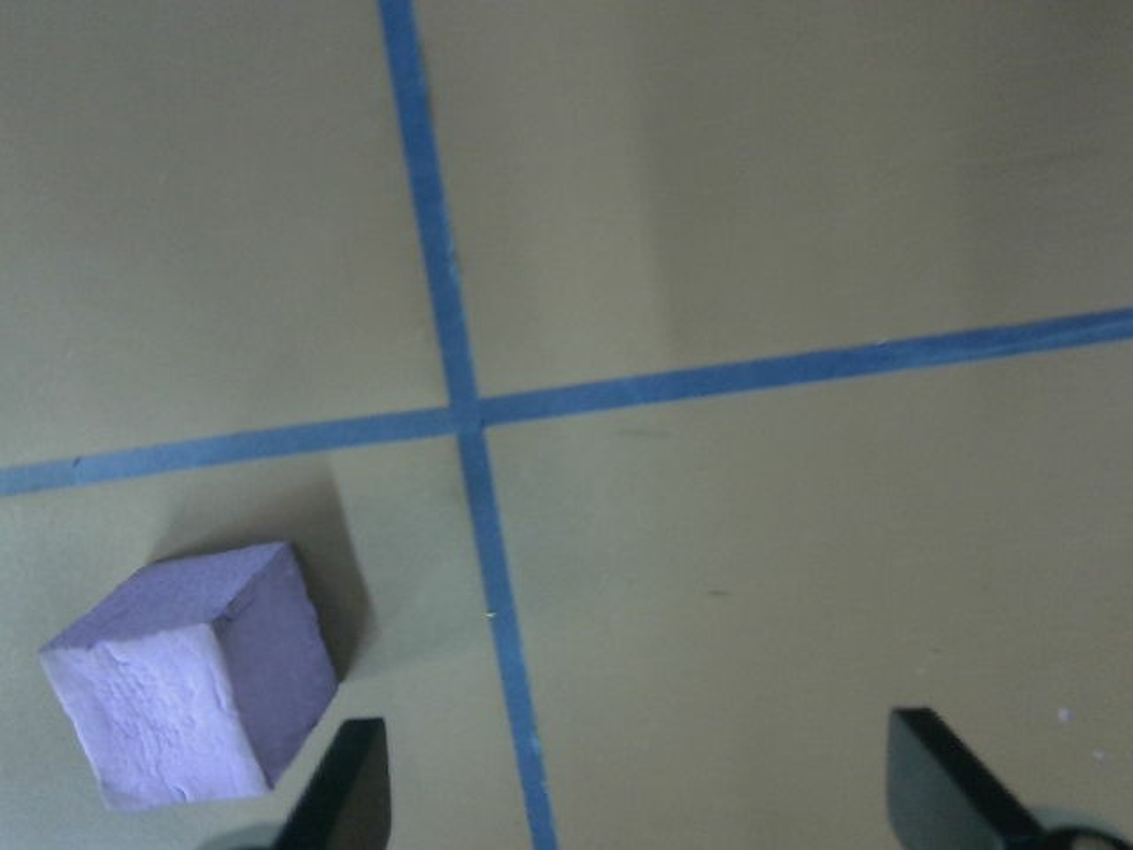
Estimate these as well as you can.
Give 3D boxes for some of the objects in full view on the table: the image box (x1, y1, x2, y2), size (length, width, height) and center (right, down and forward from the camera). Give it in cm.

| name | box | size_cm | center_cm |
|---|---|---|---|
| purple foam cube | [39, 544, 336, 809] | [6.0, 5.8, 6.0] | [-11.9, 7.9, 27.3] |

